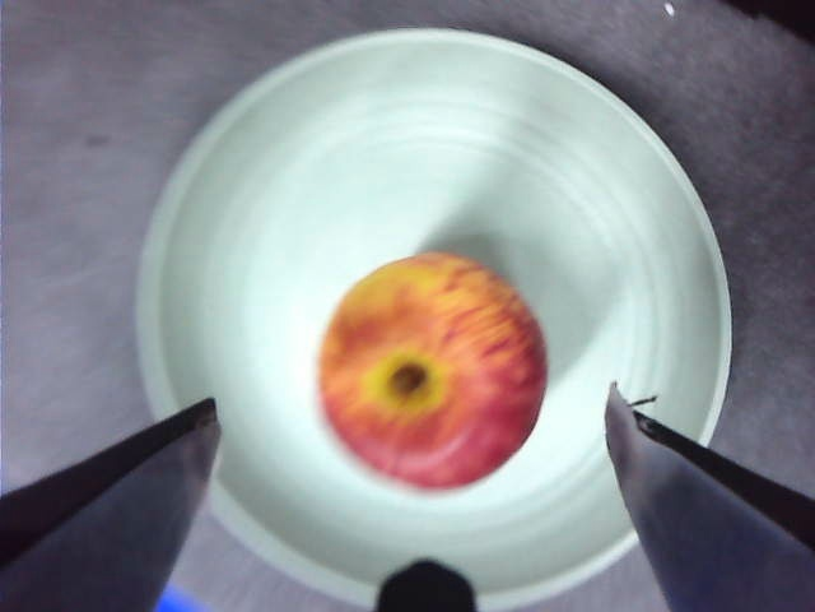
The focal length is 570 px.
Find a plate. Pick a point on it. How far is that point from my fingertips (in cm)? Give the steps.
Where the fingertips would meet: at (417, 415), depth ≈ 13.4 cm
Plate: at (383, 147), depth ≈ 21.0 cm
Forward = object depth − fingertip depth = 21.0 − 13.4 = 7.6 cm
Right of the fingertips ≈ -1.2 cm
Down from the fingertips ≈ -8.3 cm
Straight-line distance = √(forward² + right² + down²) = √(7.6² + (-1.2)² + (-8.3)²) = 11.3 cm
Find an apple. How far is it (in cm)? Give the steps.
Location: (434, 349)
Edges: (382, 472), (485, 266)
Apparent size = √((485 − 382)² + (472 − 266)²) = 230 px
Physical size ≈ 6.6 cm
Distance from the camera = focal length × physical size ÷ apparent size = 570 × 6.6 ÷ 230 = 16.4 cm
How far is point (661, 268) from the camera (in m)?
0.196
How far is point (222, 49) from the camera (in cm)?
22.1
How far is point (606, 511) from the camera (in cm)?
20.3
